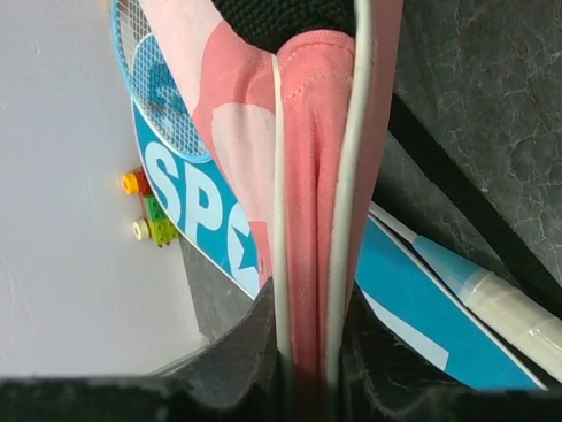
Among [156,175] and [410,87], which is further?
[156,175]

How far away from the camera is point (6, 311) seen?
24.33 inches

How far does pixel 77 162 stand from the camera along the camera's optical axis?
0.64 metres

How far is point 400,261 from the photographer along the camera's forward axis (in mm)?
327

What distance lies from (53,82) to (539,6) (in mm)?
545

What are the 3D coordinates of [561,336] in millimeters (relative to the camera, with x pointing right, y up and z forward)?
(145, -65, 244)

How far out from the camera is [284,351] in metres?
0.09

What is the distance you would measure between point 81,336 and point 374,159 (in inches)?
26.37

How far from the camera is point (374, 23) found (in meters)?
0.09

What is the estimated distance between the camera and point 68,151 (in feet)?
2.06

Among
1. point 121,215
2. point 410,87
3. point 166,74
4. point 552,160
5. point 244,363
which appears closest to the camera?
point 244,363

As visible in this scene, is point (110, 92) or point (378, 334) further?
point (110, 92)

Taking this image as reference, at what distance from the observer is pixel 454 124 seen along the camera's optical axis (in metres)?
0.28

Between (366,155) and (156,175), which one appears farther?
(156,175)

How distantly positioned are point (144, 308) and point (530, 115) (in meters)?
0.60

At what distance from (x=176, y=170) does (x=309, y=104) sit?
0.51 meters

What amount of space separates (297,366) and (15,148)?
0.60 m

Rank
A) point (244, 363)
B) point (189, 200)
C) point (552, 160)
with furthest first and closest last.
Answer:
point (189, 200) > point (552, 160) > point (244, 363)

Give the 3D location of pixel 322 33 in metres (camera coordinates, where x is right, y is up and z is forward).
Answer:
(0.007, 0.031, 0.088)

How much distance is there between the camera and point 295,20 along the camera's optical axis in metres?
0.09

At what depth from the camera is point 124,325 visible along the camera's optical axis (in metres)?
0.71

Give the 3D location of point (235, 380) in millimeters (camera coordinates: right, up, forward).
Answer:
(-7, -26, 75)

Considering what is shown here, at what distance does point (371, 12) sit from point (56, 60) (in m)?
0.60
